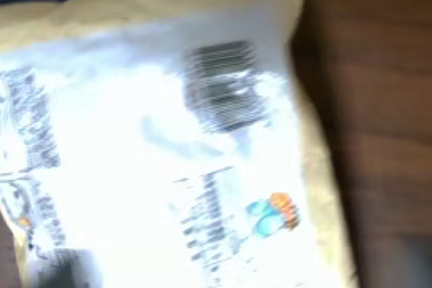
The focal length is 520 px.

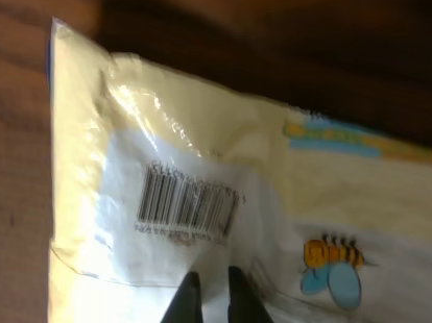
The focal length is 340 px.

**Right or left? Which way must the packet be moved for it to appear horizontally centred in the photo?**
left

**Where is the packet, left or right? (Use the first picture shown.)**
left

